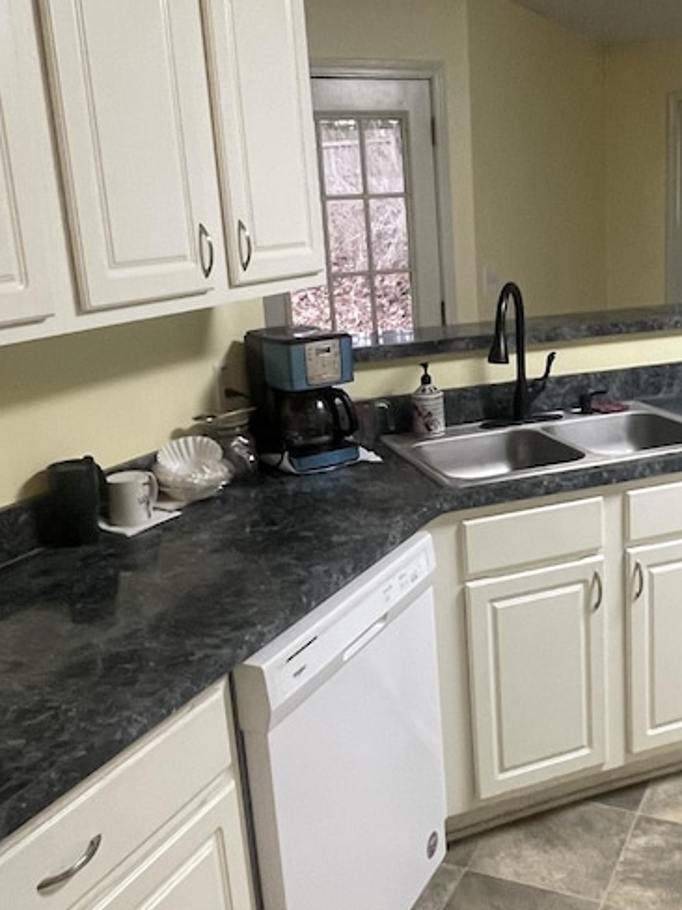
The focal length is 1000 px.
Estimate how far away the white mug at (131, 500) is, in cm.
199.0
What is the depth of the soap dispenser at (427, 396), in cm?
261.9
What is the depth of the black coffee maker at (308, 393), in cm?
232.6
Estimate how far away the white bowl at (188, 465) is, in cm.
216.6
